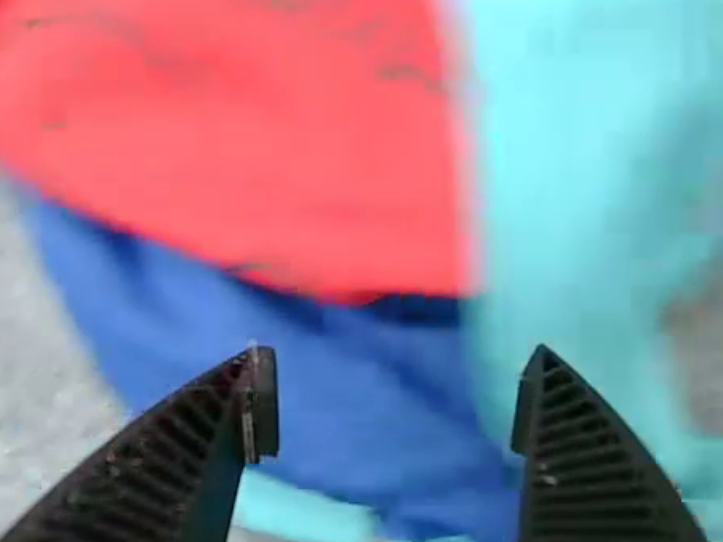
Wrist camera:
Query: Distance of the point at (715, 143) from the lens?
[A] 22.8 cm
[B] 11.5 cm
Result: A
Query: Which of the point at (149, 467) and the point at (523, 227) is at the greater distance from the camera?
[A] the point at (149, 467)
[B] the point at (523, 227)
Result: B
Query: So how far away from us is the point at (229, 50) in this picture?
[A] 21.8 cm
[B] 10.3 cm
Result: A
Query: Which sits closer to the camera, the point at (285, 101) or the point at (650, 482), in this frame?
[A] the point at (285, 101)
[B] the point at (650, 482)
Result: B
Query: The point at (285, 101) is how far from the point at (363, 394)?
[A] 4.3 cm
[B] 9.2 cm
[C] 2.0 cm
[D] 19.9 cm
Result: B
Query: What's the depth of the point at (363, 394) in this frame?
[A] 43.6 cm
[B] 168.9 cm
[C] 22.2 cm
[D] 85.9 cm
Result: C
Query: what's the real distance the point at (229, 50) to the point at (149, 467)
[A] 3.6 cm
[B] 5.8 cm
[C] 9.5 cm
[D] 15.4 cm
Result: D
